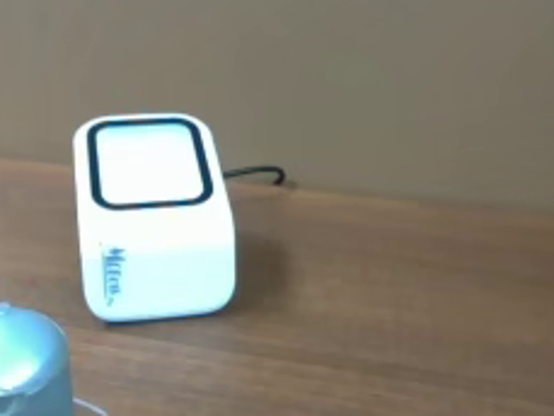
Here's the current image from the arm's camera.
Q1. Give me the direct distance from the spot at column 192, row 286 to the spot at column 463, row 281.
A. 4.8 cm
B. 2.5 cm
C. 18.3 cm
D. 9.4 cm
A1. C. 18.3 cm

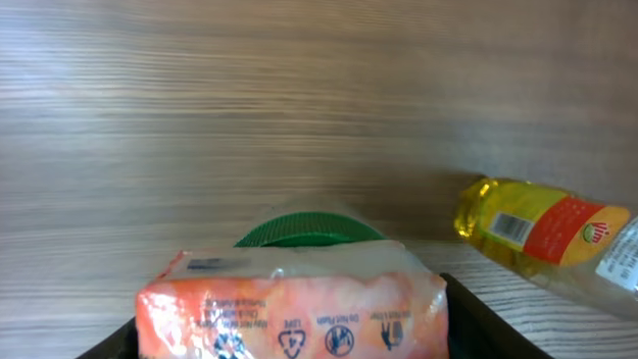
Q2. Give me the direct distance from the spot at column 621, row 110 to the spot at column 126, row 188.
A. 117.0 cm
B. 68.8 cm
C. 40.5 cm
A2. C. 40.5 cm

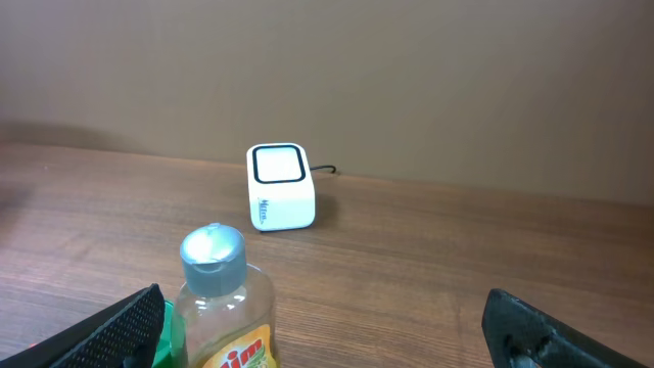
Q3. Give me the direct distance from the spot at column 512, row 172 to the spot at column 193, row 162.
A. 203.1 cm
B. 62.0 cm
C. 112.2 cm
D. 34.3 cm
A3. B. 62.0 cm

